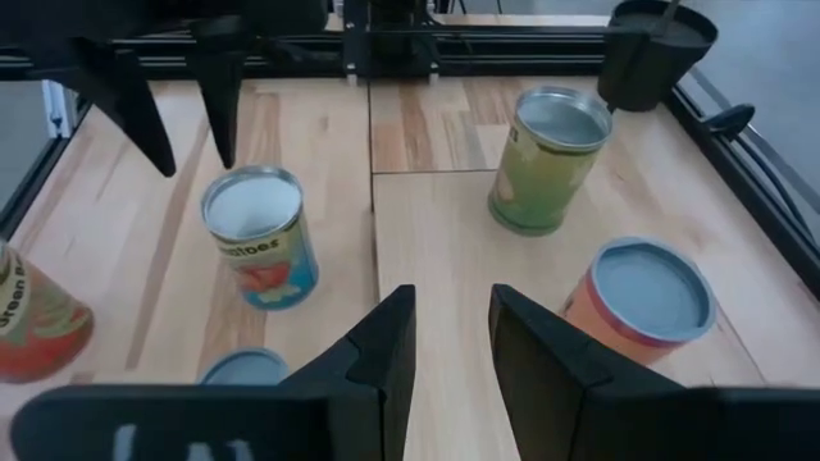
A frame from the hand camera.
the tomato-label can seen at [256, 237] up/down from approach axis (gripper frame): 4.1 centimetres down
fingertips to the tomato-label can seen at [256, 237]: 19.5 centimetres
